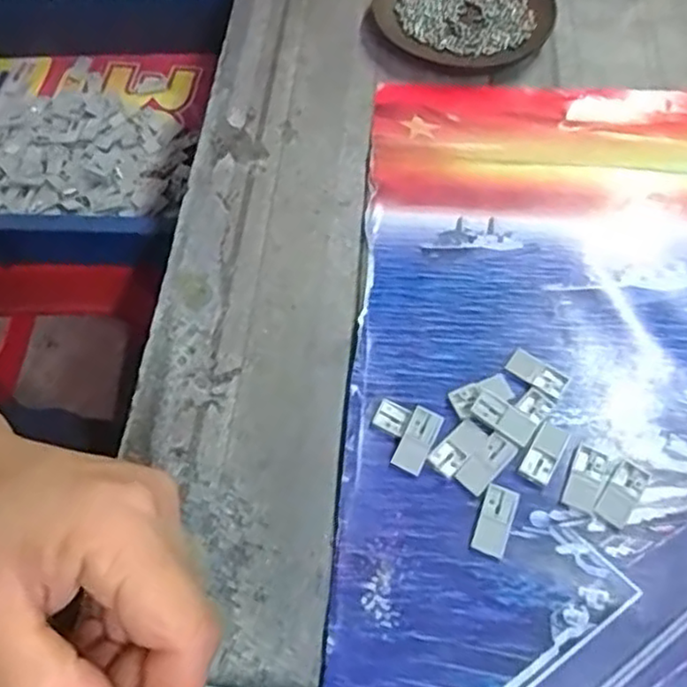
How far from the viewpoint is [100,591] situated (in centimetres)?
19.5

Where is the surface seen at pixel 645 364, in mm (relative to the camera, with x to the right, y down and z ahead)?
(143, 9, 335)

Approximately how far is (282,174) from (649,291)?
0.681ft

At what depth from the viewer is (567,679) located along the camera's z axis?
275 millimetres

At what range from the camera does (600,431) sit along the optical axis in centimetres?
31.6

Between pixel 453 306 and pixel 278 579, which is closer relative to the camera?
pixel 278 579

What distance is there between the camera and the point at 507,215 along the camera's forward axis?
0.38 meters

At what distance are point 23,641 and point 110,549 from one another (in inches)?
1.25

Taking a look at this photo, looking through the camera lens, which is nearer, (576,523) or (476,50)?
(576,523)

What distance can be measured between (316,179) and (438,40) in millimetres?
133

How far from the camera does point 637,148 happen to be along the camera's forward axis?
396 mm

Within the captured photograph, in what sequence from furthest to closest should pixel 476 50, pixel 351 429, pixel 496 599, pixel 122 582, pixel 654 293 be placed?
pixel 476 50
pixel 654 293
pixel 351 429
pixel 496 599
pixel 122 582

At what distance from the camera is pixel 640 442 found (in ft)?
1.03

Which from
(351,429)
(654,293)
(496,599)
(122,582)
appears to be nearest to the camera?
(122,582)

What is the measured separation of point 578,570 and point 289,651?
0.394 feet

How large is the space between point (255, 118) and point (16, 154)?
321 mm

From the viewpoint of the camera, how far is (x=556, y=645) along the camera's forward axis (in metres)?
0.28

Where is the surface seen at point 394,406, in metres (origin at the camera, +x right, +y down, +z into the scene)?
(0.023, 0.028, 0.321)

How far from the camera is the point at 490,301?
1.155ft

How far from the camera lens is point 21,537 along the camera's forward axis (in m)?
0.19

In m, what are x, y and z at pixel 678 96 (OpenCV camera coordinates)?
(0.202, -0.149, 0.413)

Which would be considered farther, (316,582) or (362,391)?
(362,391)

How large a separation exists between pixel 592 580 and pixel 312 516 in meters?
0.12
